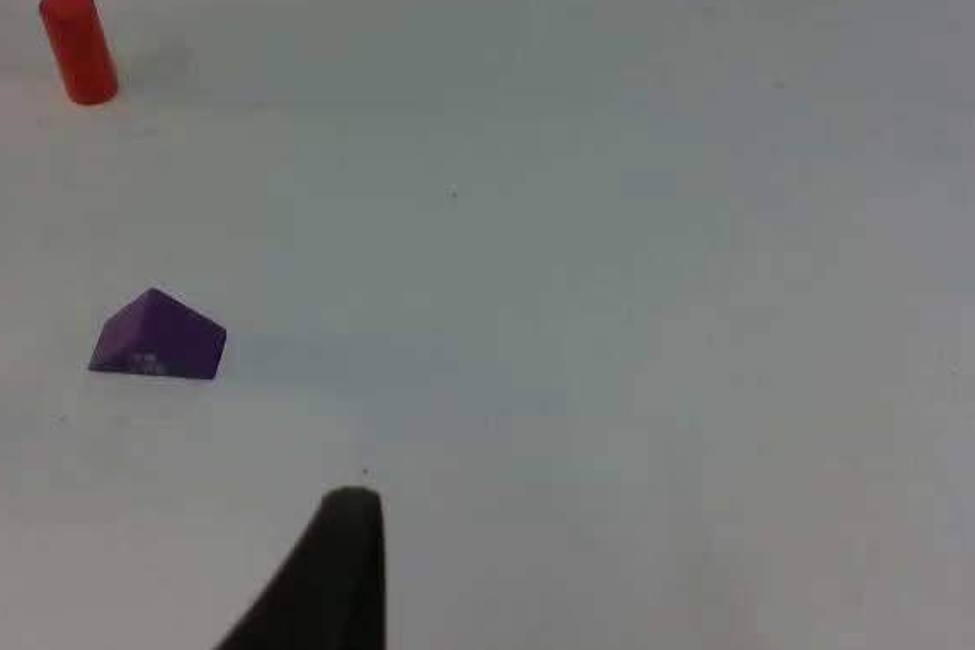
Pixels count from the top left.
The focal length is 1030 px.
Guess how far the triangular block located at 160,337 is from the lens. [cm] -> 45.8cm.
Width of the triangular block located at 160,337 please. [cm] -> 3.8cm.
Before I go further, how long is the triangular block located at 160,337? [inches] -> 2.3in.
